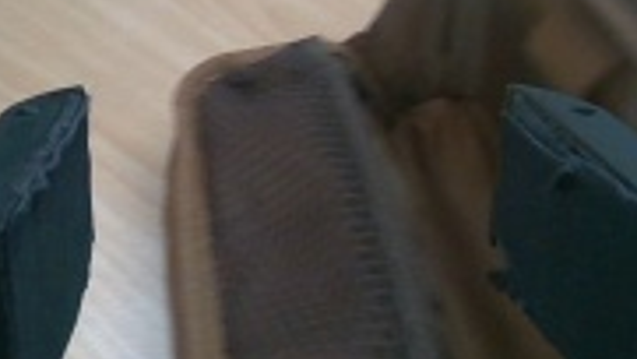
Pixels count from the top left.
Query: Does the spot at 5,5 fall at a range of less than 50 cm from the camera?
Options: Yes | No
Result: Yes
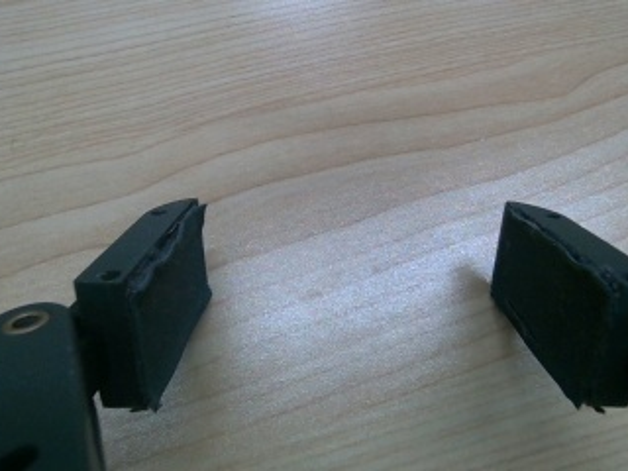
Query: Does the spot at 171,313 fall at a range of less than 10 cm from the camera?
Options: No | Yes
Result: Yes
